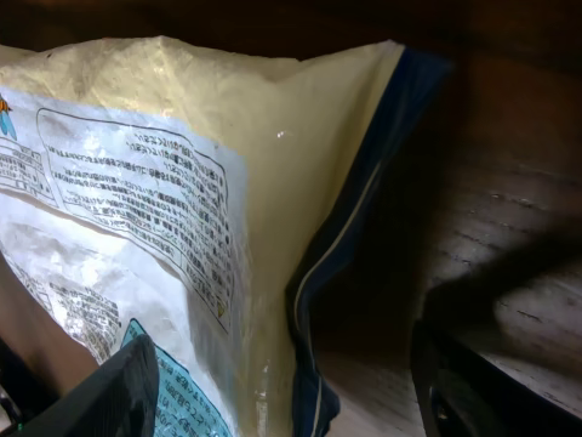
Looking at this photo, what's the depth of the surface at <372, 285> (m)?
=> 0.104 m, roughly.
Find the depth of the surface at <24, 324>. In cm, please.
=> Somewhere near 37.7 cm.
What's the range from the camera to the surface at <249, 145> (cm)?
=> 7.8 cm.
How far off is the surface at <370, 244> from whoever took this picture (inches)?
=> It's 3.9 in away.
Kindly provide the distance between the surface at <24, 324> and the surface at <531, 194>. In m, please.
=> It comes to 0.447 m.
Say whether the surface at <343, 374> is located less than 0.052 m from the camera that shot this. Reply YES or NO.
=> NO
